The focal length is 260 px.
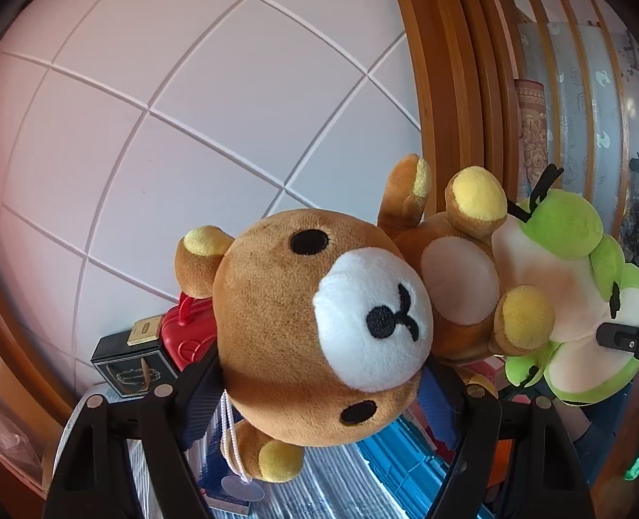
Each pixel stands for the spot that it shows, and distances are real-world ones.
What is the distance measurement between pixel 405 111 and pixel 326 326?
2.758ft

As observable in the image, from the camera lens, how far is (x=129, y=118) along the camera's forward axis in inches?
17.23

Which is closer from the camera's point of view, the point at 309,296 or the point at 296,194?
the point at 309,296

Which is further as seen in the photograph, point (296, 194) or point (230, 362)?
point (296, 194)

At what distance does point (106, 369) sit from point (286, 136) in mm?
834

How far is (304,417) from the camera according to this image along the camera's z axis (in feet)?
0.249

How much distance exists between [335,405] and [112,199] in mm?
703

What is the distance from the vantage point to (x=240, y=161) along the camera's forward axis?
598 mm

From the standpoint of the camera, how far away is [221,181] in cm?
60.0

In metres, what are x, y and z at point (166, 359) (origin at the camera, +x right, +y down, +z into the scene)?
(-0.404, 0.260, 0.565)

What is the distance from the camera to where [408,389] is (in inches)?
3.34

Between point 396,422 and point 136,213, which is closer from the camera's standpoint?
point 396,422

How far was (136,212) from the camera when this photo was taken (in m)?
0.536

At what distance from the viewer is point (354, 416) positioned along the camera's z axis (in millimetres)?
79

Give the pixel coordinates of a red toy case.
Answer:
[187, 329]

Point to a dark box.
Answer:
(131,363)

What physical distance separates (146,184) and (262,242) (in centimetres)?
61.8

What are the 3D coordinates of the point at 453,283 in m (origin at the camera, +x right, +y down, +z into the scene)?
(0.058, 0.010, 0.102)

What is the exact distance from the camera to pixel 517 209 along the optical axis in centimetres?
14.1

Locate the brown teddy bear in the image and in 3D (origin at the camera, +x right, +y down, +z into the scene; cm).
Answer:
[318,321], at (0.0, 1.9, 7.7)
